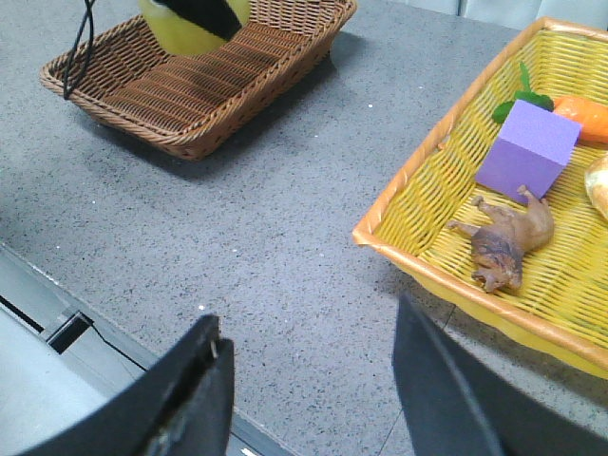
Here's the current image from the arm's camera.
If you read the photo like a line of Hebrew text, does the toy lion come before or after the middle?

Before.

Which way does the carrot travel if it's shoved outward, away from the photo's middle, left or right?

Right.

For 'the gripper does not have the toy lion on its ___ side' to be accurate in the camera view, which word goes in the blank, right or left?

Left.

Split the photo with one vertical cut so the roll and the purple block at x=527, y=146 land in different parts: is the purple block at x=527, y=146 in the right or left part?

Right.

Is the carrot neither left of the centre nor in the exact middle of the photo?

Yes.

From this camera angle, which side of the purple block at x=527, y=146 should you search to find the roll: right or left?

Left.

